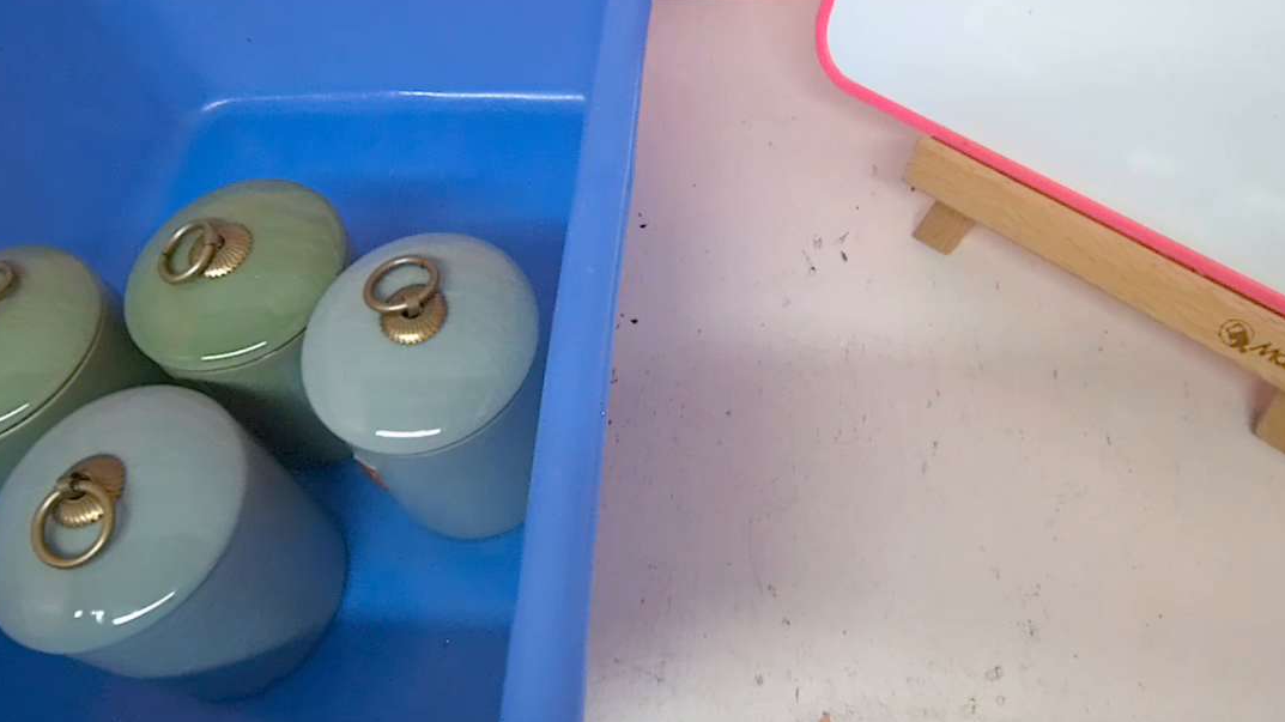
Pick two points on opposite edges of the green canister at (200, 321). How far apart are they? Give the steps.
Physical span ≈ 6.3 cm
Opposite edges: (127, 321), (306, 323)
Span in the image = √((306 - 127)² + (323 - 321)²) = 179 px
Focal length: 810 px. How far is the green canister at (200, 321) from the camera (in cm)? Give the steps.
Depth = focal length · physical span / span in the image = 810 · 6.3 / 179 = 28.5 cm
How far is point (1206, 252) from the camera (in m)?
0.304
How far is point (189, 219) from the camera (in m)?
0.293
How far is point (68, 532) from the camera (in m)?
0.235
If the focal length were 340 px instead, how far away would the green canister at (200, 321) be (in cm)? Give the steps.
Depth = focal length · physical span / span in the image = 340 · 6.3 / 179 = 12.0 cm
